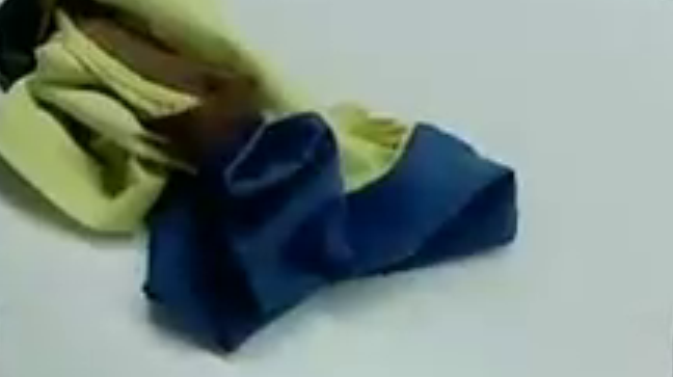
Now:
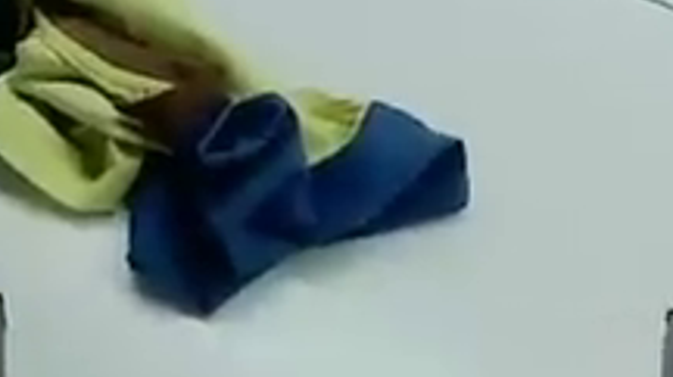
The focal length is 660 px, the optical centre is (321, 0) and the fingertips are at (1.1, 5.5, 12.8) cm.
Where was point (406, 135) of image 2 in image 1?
[453, 161]
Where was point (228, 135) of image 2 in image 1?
[259, 160]
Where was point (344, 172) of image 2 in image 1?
[384, 201]
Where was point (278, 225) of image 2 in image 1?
[310, 258]
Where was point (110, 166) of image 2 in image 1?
[131, 184]
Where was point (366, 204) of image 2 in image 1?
[405, 237]
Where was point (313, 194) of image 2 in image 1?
[348, 224]
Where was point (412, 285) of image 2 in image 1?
[453, 322]
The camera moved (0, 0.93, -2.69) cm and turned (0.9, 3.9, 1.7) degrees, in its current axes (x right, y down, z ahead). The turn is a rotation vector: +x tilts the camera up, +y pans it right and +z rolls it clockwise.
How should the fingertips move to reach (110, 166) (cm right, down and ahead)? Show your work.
Match in image 1: (131, 184)
Lens distortion: large, but it mostly cancels out here
Without the rotation = (131, 184) rotated by (-0.9, -3.9, -1.7) degrees = (86, 206)
Shift in y = 206 − 166 = 40 px
Pixels from centre = 206 − 0 = 206 px
Depth = (focal length × move down − pixels from centre × move ahead) ÷ shift = (660 × 0.93 − 206 × (-2.69)) ÷ 40 = (613.8 − (-554.14)) ÷ 40 = 1167.94 ÷ 40 = 29.2 cm
Right of the camera ≈ -9.9 cm
Down from the camera ≈ 7.8 cm
From the fingertips = (right, down, depth) − fingertips = (-9.9, 7.8, 29.2) − (1.1, 5.5, 12.8) = (-11.0, 2.3, 16.4) cm
Between the fingers? no
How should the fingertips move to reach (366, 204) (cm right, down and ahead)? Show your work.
Match in image 1: (405, 237)
Lens distortion: too large to triangulate
Depth by eye ≈ 28.9 cm
Right of the camera ≈ 2.0 cm
Down from the camera ≈ 9.3 cm
From the fingertips = (right, down, depth) − fingertips = (2.0, 9.3, 28.9) − (1.1, 5.5, 12.8) = (0.9, 3.8, 16.1) cm
Between the fingers? no
